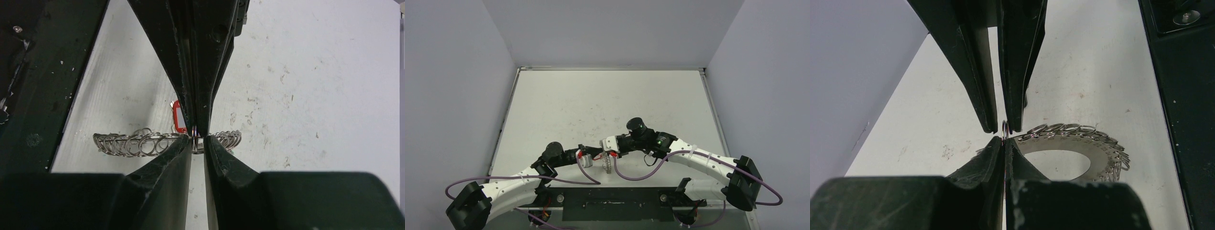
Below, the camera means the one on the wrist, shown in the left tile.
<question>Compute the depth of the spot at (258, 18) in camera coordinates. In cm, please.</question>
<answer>39.2 cm</answer>
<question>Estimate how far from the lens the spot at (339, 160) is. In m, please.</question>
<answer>0.425 m</answer>
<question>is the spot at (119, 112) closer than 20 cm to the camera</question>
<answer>No</answer>
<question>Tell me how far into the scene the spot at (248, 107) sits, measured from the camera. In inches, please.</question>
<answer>14.0 in</answer>
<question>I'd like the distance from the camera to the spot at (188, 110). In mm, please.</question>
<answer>136 mm</answer>
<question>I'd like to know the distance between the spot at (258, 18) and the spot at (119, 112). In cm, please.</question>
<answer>30.5 cm</answer>
